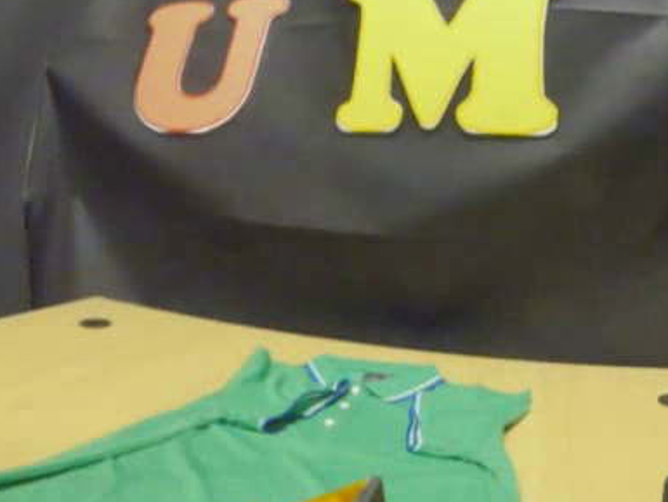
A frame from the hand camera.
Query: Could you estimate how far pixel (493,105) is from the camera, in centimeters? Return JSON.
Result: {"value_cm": 73.9}
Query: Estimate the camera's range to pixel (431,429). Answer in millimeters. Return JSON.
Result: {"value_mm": 520}
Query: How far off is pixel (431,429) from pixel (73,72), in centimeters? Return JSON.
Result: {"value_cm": 109.7}
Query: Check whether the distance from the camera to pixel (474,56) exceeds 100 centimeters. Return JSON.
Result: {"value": false}
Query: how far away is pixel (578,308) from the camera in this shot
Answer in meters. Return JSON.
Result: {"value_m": 0.730}
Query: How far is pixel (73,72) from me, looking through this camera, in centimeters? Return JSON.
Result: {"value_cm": 108.4}
